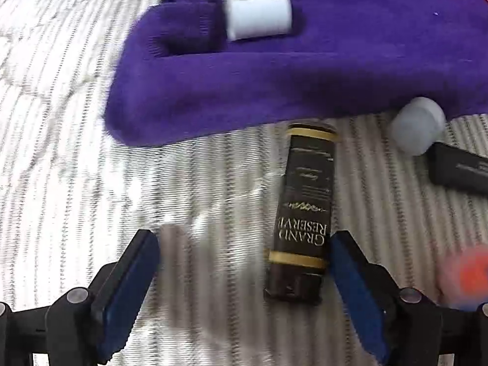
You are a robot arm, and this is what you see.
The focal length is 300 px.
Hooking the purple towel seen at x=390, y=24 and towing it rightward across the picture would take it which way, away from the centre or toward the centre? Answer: away from the centre
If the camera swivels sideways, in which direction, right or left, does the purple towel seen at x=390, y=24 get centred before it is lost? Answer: right
